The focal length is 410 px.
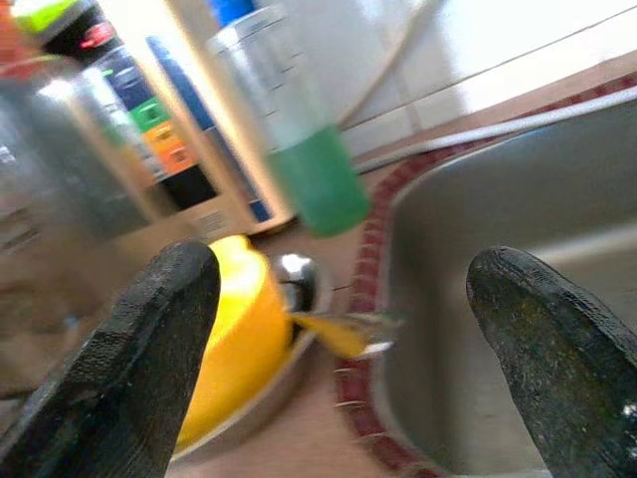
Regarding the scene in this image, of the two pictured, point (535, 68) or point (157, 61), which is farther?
point (535, 68)

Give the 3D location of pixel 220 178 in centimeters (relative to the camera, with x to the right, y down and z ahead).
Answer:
(-8.4, -5.1, 33.6)

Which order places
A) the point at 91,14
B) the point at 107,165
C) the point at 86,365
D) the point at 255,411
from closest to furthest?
the point at 86,365
the point at 255,411
the point at 91,14
the point at 107,165

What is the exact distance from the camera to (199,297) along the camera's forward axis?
0.280 feet

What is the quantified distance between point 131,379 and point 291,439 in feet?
0.432

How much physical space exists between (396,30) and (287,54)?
0.191 meters

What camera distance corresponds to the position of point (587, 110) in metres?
0.333

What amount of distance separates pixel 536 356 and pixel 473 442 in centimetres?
25.7

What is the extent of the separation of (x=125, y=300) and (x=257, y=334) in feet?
0.362

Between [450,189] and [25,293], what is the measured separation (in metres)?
0.366

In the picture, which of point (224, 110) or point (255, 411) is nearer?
point (255, 411)

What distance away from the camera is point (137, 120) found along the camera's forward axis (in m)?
0.322

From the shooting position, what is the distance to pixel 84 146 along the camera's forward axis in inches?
12.27

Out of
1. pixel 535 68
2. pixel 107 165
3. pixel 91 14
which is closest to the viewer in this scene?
pixel 91 14

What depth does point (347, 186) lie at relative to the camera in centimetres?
32.5

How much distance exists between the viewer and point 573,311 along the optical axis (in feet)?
0.223

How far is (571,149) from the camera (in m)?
0.352

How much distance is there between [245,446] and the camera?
17.7 centimetres

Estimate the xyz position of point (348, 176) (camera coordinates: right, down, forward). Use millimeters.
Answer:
(23, -50, 325)

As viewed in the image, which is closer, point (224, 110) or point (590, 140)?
point (224, 110)

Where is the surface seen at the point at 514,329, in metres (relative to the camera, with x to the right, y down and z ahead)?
(0.040, 0.019, 0.081)

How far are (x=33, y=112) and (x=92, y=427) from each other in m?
0.310

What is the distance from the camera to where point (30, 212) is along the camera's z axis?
0.307 meters
